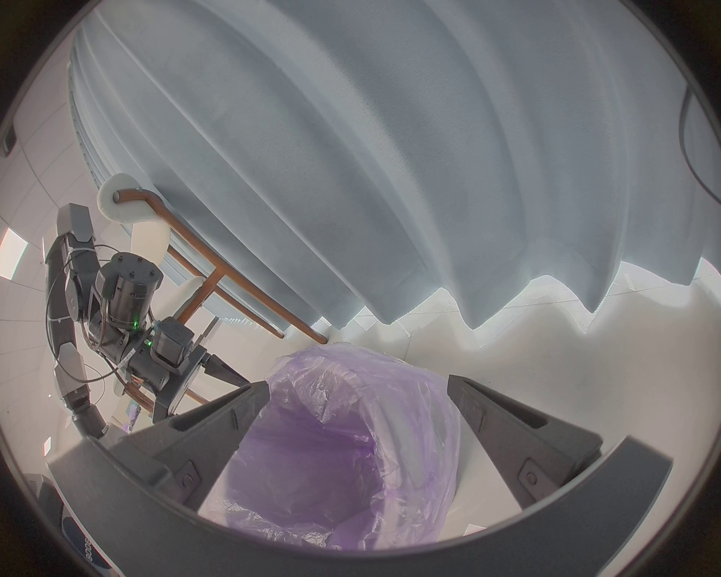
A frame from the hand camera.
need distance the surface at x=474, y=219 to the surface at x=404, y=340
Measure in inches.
12.4 inches
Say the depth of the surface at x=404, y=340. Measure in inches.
Maybe 17.8 inches.
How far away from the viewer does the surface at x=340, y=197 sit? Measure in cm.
About 30.8 centimetres.
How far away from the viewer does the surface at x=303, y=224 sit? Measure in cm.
It's about 31.9 centimetres away.
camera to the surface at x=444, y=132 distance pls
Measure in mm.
163 millimetres.
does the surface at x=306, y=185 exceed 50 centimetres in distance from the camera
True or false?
false
